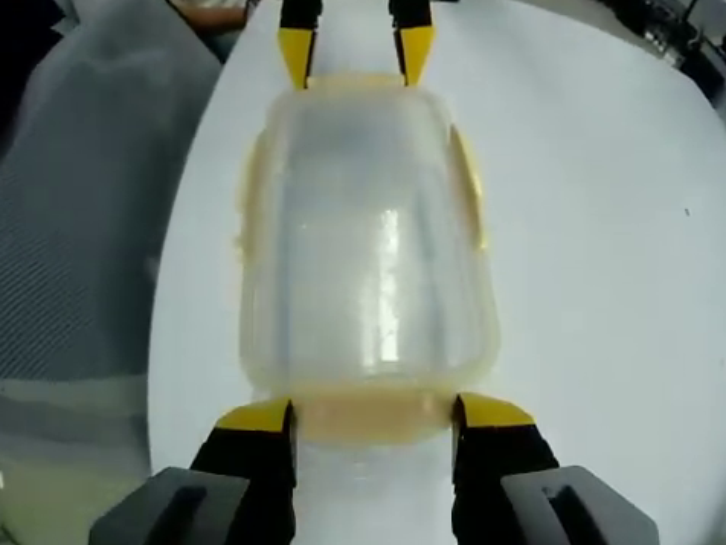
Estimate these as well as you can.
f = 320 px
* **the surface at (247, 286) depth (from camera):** 21.4 cm
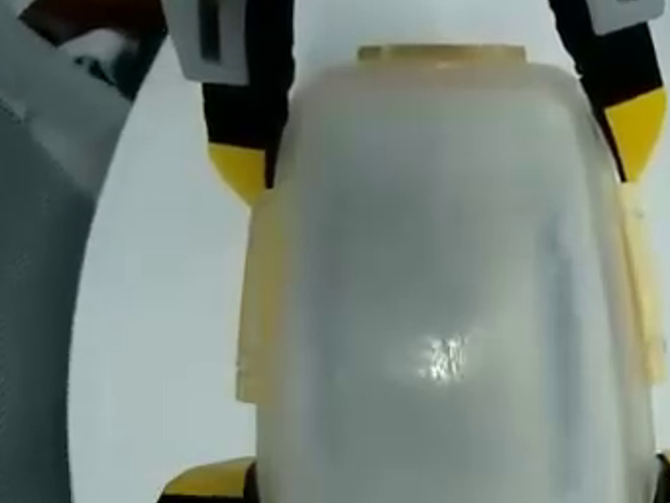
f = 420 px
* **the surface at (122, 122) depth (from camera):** 27.7 cm
